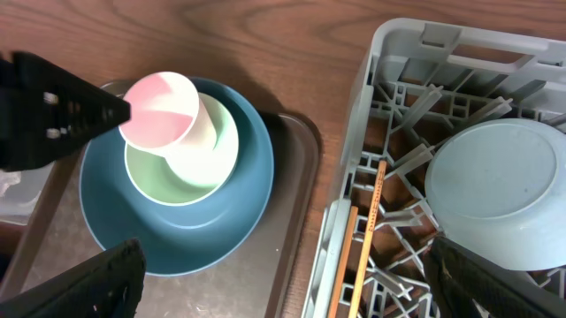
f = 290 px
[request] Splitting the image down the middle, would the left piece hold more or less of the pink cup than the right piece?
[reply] more
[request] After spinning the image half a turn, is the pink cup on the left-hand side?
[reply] no
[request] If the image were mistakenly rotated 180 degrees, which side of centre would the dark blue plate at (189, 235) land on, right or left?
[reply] right
